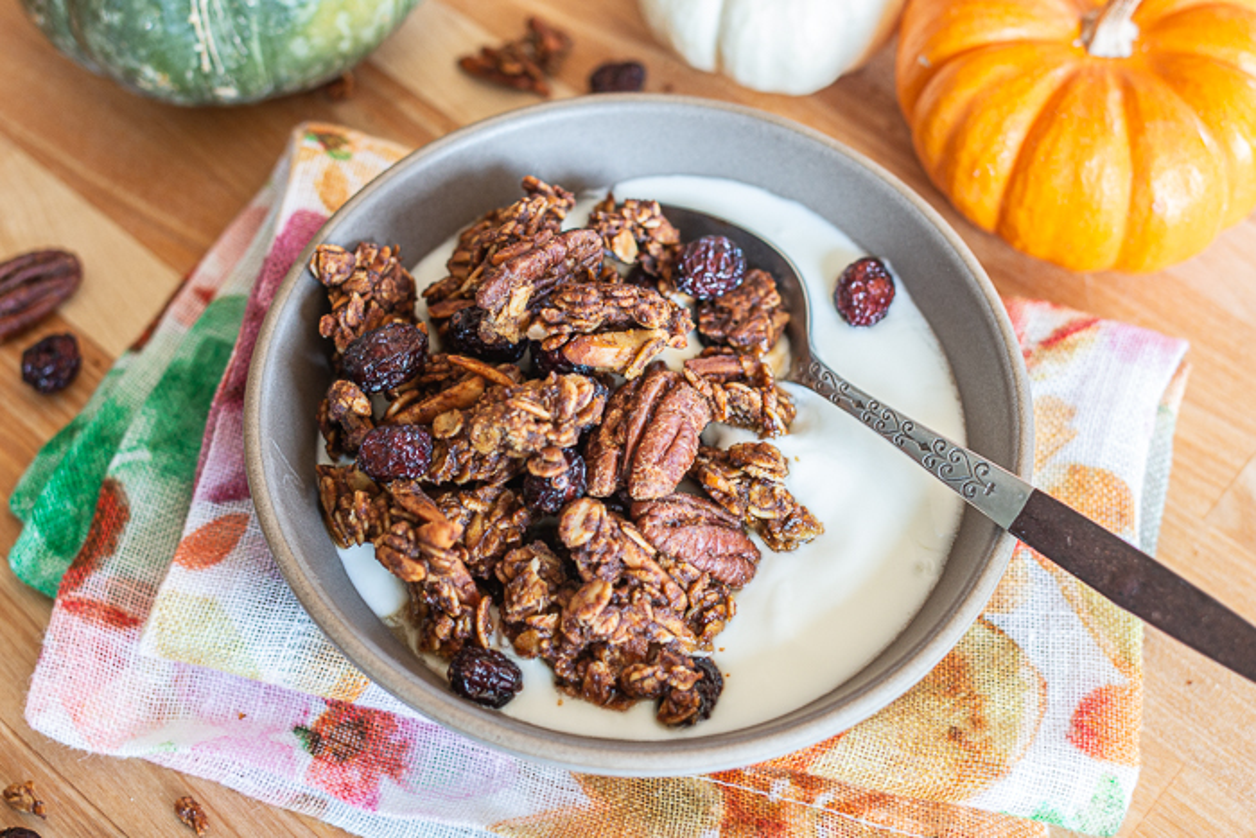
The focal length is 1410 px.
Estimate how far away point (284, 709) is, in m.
0.303
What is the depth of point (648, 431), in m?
0.276
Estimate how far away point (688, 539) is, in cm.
27.3
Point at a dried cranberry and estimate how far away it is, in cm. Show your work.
Location: (386, 357)
Endpoints: (345, 374), (426, 338)
Apparent size = √((426 - 345)² + (374 - 338)²) = 89 px
Real size ≈ 1.8 cm
Depth = focal length · real size / apparent size = 1410 · 1.8 / 89 = 28.5 cm
